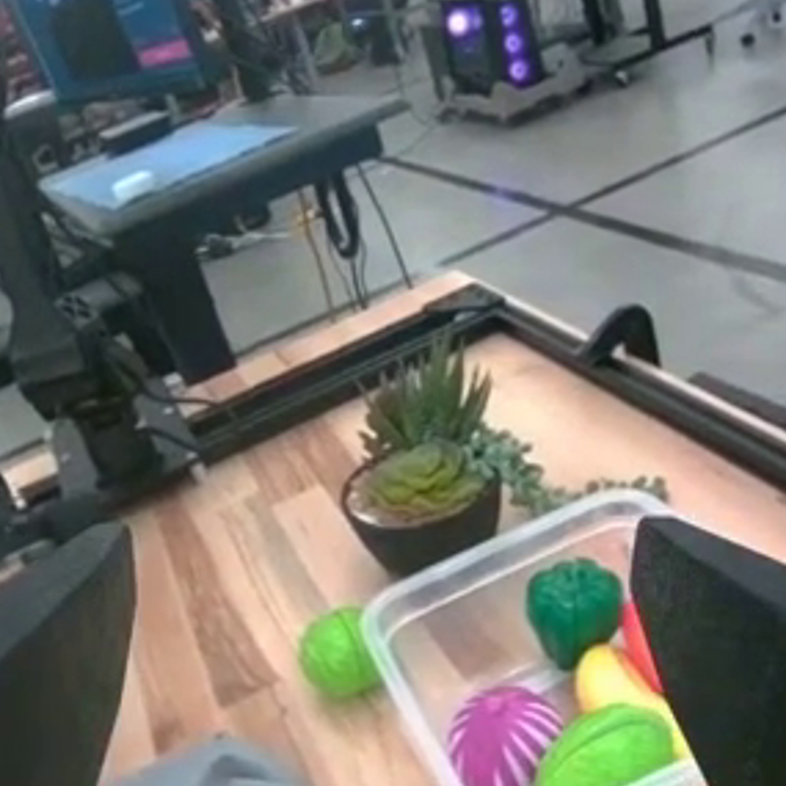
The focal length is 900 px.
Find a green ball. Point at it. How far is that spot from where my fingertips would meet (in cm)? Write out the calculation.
Where the fingertips would meet: pixel (388, 552), depth ~ 10.9 cm
Green ball: pixel (332, 646), depth ~ 49.6 cm
Ahead = object depth - fingertip depth = 49.6 - 10.9 = 38.7 cm
Right of the fingertips ~ 0.7 cm
Down from the fingertips ~ 11.8 cm
Total distance = sqrt(ahead**2 + right**2 + down**2) = sqrt(38.7**2 + 0.7**2 + 11.8**2) = 40.5 cm
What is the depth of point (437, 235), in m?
3.650
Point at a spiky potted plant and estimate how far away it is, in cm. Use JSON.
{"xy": [417, 500], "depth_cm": 53.0}
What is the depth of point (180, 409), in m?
0.872
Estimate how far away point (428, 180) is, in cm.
432.5
